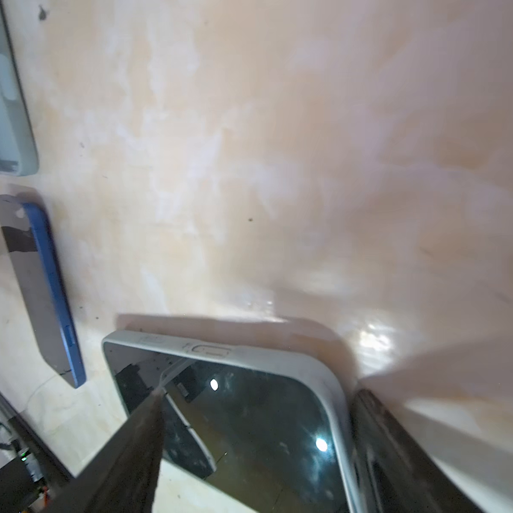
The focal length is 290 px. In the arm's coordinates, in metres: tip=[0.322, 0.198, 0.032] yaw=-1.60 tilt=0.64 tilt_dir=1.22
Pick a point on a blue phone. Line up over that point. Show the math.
Blue phone: pixel (22, 218)
Going straight down, the gripper lands at: (271, 387)
Gap right in the image ≈ -0.196 m
Gap up in the image ≈ 0.036 m
Image right, in the arm's axes = (cos(yaw), sin(yaw)) = (cos(-1.60), sin(-1.60)) = (-0.029, -1.000)
Image up, in the arm's axes = (-sin(yaw), cos(yaw)) = (1.000, -0.029)
Move = gap right × image right + gap up × image up = -0.196 × (-0.029, -1.000) + 0.036 × (1.000, -0.029) = (0.042, 0.195) m
Target = tip + move = (0.322, 0.198) + (0.042, 0.195) = (0.364, 0.393) m
Distance to move = √(0.042² + 0.195²) = 0.199 m
Lined up before the move (within 0.02 m)? 0.199 ≥ 0.02, so no
